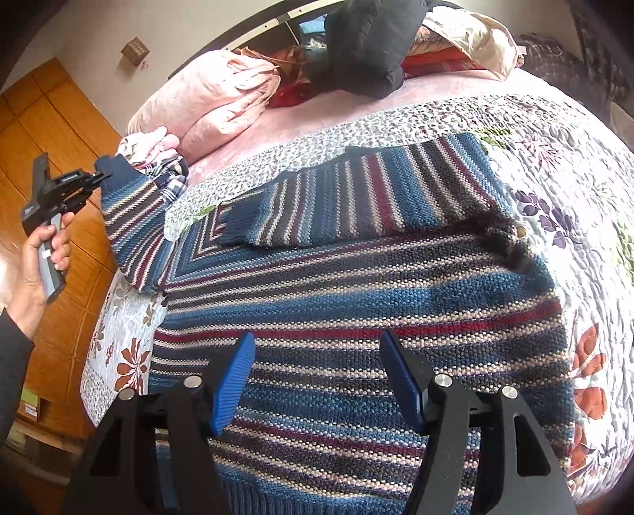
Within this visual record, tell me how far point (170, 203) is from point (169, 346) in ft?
1.88

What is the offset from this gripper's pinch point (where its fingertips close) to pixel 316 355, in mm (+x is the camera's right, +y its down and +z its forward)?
(-2, 44, 89)

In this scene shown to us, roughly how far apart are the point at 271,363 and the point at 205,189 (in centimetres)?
55.3

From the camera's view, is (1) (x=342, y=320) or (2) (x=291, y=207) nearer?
(1) (x=342, y=320)

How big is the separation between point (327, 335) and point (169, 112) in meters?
0.95

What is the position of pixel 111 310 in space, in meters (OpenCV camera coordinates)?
(-0.652, 0.128, 0.551)

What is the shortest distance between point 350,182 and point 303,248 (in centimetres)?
11.7

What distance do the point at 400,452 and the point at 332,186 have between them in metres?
0.33

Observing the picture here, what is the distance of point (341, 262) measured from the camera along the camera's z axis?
265 millimetres

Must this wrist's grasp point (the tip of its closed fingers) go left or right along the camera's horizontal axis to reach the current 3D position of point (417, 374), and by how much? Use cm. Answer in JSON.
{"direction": "right", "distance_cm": 3.5}

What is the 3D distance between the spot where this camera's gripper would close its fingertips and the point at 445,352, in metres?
0.11

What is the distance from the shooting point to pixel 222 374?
0.262 feet

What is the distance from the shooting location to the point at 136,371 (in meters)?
0.34

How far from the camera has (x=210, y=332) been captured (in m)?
0.29

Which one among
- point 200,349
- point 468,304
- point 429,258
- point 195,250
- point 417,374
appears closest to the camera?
point 417,374

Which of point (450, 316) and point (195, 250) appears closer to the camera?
point (450, 316)

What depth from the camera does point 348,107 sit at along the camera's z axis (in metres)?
0.53

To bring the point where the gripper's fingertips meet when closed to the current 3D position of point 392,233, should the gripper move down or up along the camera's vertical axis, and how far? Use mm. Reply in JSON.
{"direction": "up", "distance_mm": 76}

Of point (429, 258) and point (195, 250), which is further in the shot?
point (195, 250)

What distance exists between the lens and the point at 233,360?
3.55 inches

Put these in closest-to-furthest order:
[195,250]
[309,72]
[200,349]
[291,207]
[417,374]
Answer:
[417,374], [200,349], [291,207], [195,250], [309,72]

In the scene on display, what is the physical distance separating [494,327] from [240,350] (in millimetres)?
189

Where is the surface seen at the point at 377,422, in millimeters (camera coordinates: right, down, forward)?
(47, 123, 163)

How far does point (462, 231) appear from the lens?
218 millimetres

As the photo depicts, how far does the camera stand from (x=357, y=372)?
195mm

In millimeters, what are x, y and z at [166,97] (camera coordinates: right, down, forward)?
(-563, -639, 591)

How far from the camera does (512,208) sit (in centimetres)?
20.5
